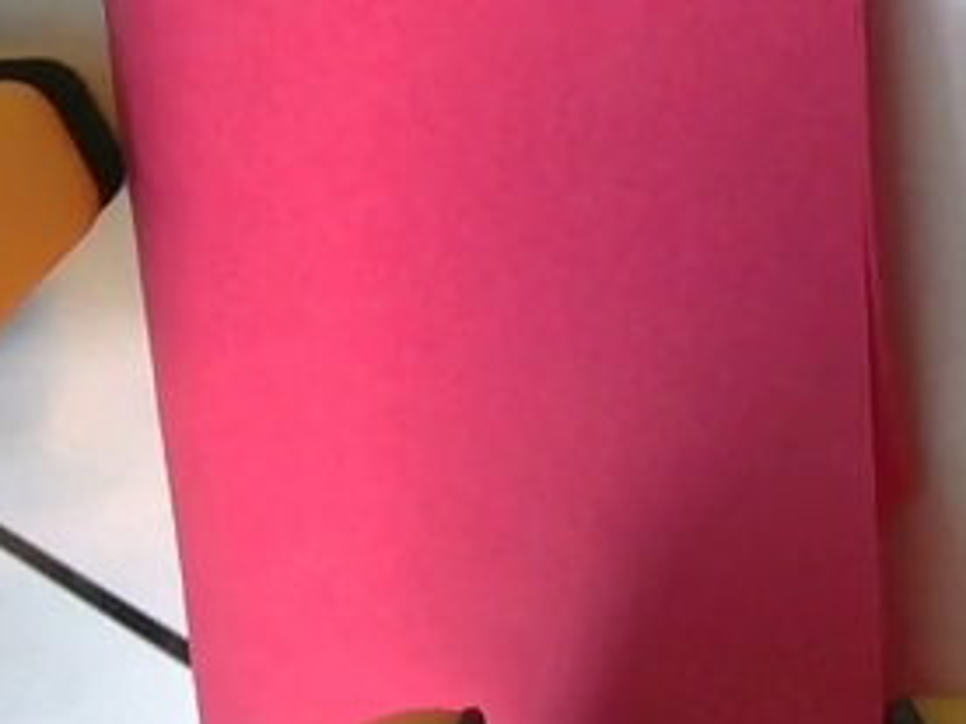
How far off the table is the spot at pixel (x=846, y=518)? It's 0.0cm up.
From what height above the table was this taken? It's 7.5cm up.
